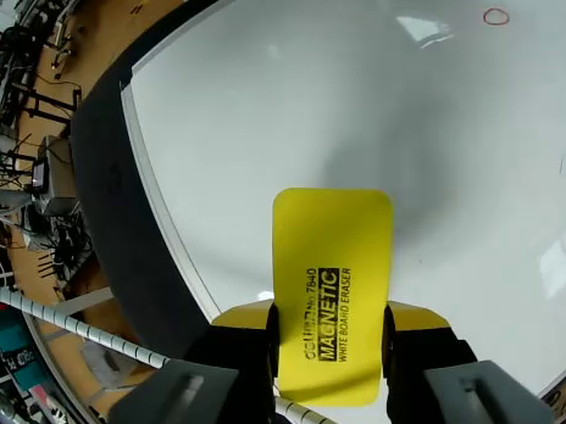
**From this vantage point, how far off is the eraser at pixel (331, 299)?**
3.6 inches

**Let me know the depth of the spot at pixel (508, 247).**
5.7 inches

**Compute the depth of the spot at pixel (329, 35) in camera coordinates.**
6.8 inches

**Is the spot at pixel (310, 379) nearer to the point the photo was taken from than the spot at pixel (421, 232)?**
yes

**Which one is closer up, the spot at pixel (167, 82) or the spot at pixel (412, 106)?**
the spot at pixel (412, 106)

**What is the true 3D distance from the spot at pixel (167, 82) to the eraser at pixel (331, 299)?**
9.3 inches

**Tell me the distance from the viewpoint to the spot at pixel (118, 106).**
9.1 inches

